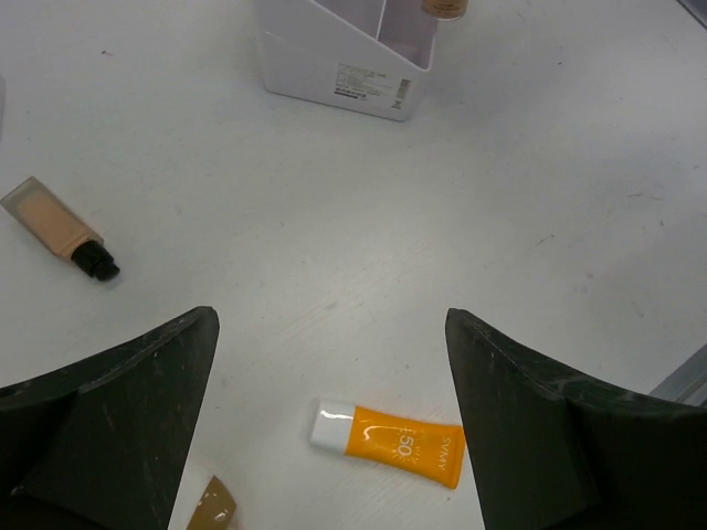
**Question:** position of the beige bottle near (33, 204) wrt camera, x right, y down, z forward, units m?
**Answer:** (-0.239, -0.049, 0.329)

